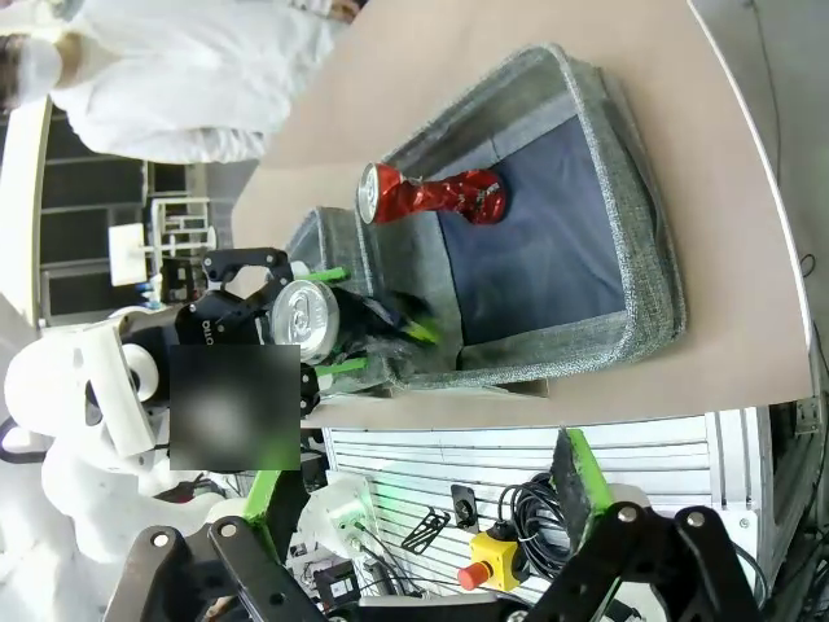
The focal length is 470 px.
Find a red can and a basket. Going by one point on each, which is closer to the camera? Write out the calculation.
Red can: pixel (434, 195), depth ~ 38.7 cm
Basket: pixel (622, 170), depth ~ 27.0 cm
Compare the depths: 27.0 < 38.7
Closer: basket
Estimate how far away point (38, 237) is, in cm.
421.4
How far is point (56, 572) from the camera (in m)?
2.864
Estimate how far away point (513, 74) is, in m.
0.305
